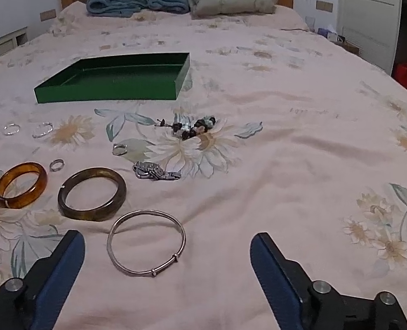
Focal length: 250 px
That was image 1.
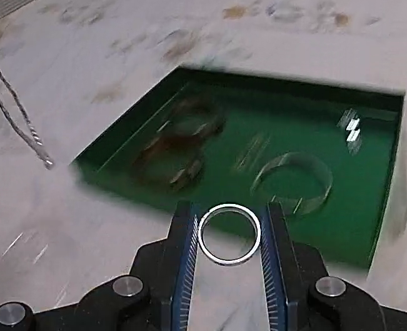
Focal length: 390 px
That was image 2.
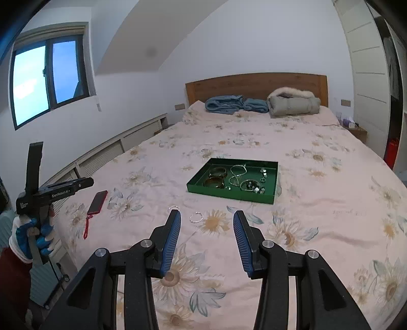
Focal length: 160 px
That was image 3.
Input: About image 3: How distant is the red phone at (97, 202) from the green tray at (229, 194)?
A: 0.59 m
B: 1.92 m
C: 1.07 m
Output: A
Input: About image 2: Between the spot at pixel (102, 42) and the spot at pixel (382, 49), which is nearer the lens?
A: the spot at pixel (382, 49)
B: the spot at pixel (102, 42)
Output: A
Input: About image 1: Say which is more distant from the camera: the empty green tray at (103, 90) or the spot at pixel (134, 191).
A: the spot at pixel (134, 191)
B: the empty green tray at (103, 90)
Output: B
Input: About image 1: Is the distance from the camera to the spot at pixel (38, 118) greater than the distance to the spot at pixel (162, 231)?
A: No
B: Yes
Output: B
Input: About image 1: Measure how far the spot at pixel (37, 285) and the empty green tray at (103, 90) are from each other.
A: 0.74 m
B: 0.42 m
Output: B
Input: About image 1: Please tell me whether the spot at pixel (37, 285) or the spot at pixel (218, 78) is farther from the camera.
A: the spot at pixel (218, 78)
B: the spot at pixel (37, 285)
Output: A
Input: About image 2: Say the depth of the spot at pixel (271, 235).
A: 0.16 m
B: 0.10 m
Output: B
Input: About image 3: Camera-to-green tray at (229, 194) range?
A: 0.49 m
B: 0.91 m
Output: A
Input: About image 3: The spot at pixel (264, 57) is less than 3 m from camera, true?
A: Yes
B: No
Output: A
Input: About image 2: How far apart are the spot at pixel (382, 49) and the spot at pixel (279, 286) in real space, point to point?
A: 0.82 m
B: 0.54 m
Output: B
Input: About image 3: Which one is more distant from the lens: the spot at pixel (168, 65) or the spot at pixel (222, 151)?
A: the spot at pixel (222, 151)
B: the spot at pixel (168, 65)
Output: B
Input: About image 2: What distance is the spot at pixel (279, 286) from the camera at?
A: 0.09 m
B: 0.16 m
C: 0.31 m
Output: A
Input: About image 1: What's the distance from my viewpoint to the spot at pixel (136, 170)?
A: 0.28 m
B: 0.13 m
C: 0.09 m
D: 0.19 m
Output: A
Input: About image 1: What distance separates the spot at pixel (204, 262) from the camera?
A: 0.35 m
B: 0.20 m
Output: B
